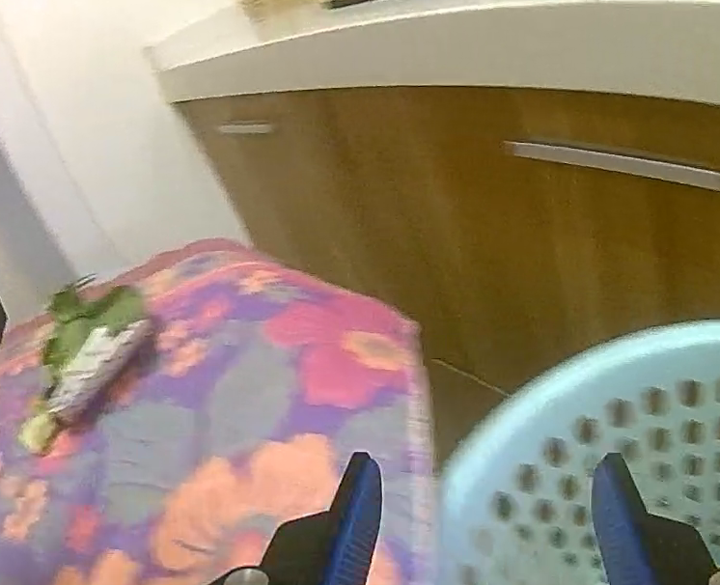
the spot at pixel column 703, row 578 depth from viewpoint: 7cm
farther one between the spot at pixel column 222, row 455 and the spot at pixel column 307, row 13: the spot at pixel column 307, row 13
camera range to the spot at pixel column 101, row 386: 35cm
